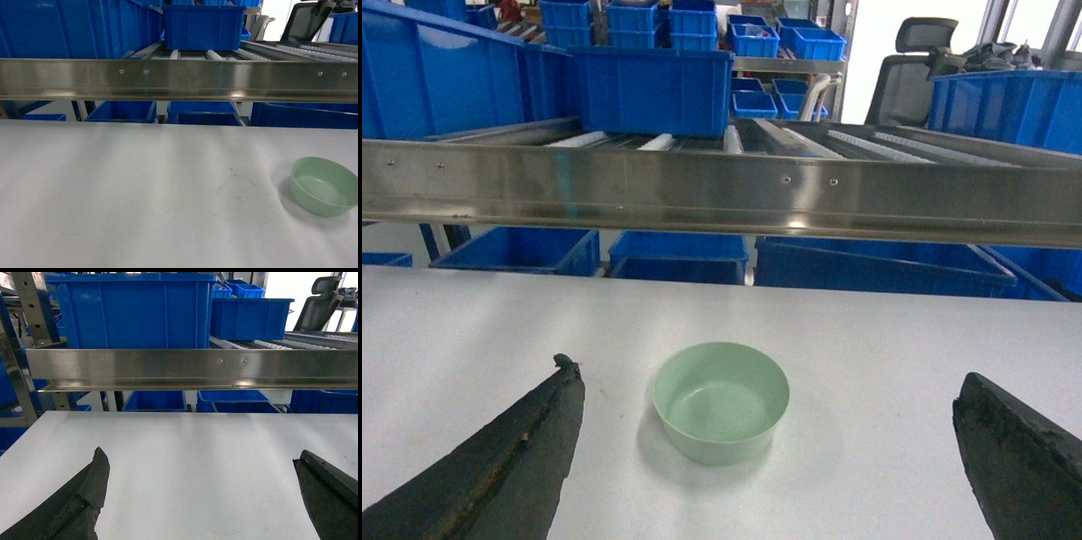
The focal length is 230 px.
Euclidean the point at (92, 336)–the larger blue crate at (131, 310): 4.2in.
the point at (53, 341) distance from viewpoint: 24.6in.
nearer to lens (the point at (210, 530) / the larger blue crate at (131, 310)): The point at (210, 530).
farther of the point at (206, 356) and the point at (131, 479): The point at (206, 356).
